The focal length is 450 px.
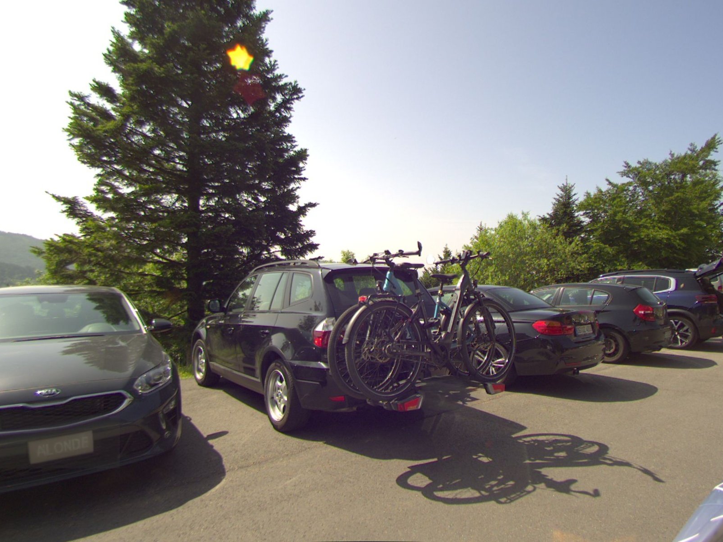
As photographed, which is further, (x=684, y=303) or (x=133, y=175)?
(x=133, y=175)

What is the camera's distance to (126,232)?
9329 mm

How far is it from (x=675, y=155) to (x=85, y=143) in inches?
1278

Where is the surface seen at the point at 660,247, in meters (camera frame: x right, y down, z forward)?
(19.74, -1.47, 29.26)

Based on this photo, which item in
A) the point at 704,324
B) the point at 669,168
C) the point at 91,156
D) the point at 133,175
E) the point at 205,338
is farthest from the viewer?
the point at 669,168

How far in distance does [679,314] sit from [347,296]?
28.7ft

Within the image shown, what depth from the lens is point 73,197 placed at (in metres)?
10.3

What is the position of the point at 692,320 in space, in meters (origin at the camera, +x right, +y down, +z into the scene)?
(6.87, 0.99, 9.20)

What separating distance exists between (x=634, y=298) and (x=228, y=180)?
9.18 meters

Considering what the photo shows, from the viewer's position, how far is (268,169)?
11959mm

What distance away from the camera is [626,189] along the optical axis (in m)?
28.7

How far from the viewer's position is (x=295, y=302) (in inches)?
177

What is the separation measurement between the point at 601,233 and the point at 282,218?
81.3 ft

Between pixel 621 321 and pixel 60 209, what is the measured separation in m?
12.0

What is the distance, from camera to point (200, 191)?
473 inches

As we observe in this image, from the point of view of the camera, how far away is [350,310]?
3.47 m

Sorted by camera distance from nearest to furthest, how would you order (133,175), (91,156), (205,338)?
(205,338)
(91,156)
(133,175)

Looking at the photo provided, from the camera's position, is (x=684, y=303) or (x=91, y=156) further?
(x=91, y=156)

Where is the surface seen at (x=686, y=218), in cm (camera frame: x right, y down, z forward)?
(2120, -331, 2890)

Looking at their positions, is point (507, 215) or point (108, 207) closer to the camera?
point (108, 207)

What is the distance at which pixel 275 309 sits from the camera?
4732 mm

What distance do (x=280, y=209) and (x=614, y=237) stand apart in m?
26.2

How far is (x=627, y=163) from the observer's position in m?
28.3
